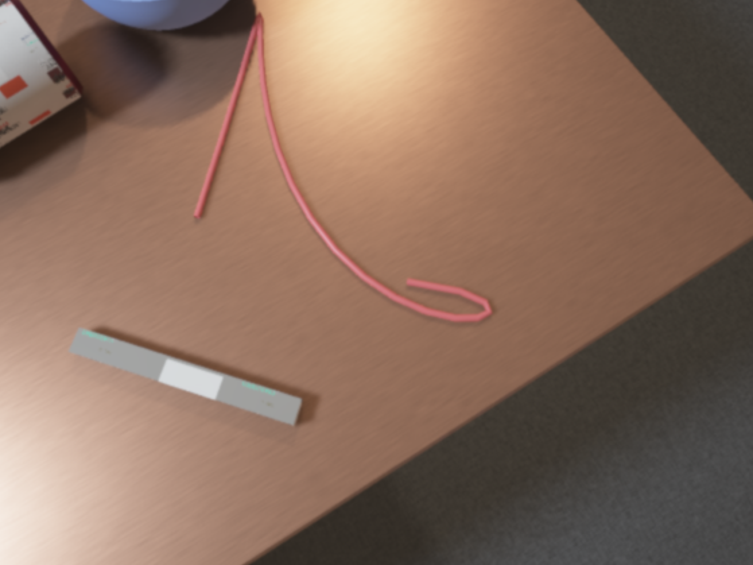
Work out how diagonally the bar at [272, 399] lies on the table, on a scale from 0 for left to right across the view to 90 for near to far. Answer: about 16°
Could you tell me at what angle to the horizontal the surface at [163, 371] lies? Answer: about 0°
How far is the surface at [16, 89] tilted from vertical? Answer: about 28°
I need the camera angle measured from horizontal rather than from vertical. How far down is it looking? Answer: about 75°
